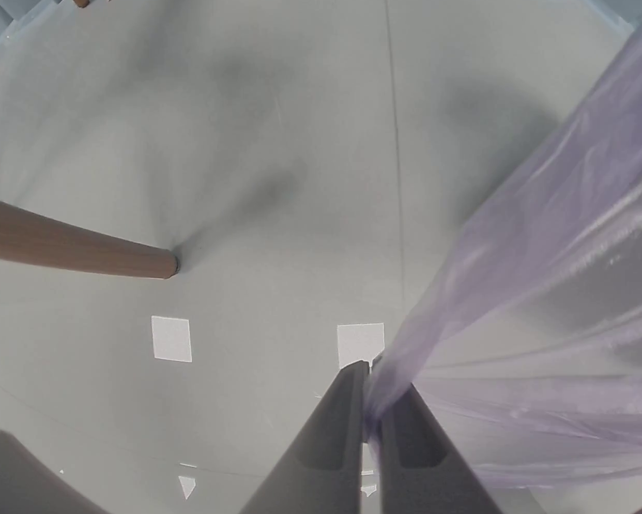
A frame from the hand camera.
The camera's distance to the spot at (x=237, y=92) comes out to 263 mm.
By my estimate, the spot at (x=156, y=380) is 262 mm from the camera.
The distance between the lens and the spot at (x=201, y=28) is 268 mm.
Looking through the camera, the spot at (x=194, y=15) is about 269 mm away.
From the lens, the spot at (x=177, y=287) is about 262 mm away.
